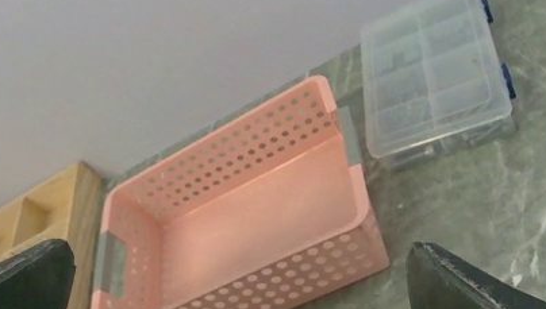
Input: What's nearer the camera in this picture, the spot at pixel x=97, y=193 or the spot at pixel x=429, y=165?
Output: The spot at pixel x=429, y=165.
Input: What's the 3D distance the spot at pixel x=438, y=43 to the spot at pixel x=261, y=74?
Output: Approximately 254 millimeters.
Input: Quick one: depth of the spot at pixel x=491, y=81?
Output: Approximately 543 millimeters.
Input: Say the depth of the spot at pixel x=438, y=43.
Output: Approximately 608 millimeters.
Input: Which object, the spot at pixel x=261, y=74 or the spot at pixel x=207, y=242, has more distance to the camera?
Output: The spot at pixel x=261, y=74.
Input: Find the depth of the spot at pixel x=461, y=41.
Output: Approximately 591 millimeters.
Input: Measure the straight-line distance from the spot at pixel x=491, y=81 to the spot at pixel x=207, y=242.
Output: Approximately 344 millimeters.
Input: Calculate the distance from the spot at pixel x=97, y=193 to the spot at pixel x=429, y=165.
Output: Approximately 493 millimeters.
